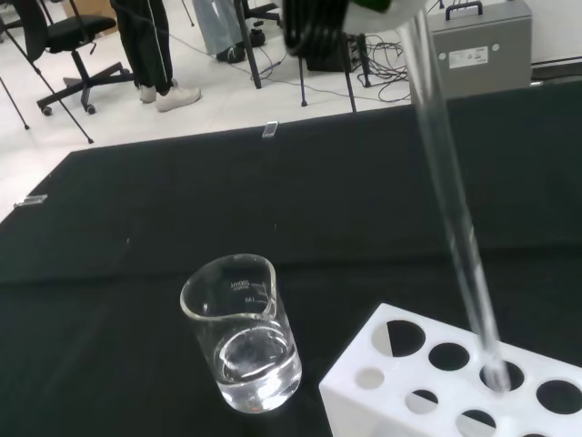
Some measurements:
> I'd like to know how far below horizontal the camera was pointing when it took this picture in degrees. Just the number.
33
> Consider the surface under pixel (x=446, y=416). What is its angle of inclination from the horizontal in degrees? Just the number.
1
